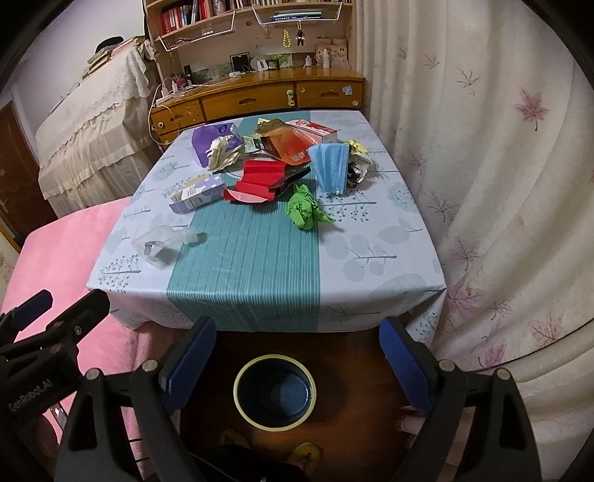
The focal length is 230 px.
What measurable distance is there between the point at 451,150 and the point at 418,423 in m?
0.776

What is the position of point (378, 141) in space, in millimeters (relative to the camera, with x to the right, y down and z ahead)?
(211, -301, 516)

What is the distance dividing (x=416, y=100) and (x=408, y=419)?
103.8 cm

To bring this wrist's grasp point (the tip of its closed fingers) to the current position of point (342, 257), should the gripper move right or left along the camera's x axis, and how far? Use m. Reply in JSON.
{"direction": "right", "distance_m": 0.062}

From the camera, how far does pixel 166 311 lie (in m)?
0.344

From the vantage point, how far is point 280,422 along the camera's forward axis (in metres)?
0.618

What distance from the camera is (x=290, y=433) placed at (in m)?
0.667

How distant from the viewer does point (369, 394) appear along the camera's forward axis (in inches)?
29.16

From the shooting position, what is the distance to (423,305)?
35.2 centimetres

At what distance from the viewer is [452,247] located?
44.3cm

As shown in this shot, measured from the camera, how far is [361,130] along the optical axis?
0.556 metres

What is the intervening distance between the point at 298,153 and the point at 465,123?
38.3 cm

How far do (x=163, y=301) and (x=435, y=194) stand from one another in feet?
2.197

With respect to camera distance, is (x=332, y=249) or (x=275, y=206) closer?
(x=332, y=249)

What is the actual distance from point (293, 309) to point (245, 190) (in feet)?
0.788

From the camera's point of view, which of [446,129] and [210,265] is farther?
[446,129]

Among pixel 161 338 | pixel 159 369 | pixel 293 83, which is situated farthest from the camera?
pixel 293 83

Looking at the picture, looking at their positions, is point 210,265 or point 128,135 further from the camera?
point 128,135

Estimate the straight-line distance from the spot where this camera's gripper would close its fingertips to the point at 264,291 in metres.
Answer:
0.173

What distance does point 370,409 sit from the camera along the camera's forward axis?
0.705 metres

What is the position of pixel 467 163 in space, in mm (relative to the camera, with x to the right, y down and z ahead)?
(365, -198, 358)

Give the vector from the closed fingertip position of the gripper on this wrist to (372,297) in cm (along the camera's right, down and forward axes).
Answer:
(10.0, 2.0, 16.2)

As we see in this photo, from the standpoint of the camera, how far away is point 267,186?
40.8 centimetres

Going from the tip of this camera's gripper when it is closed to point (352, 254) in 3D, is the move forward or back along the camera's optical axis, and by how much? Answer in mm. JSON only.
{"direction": "forward", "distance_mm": 192}

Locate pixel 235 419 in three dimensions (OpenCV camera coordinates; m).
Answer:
(-0.243, 0.641, 0.699)

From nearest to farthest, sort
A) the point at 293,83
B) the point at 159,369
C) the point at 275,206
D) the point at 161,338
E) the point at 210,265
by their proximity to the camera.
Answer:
the point at 159,369
the point at 210,265
the point at 275,206
the point at 161,338
the point at 293,83
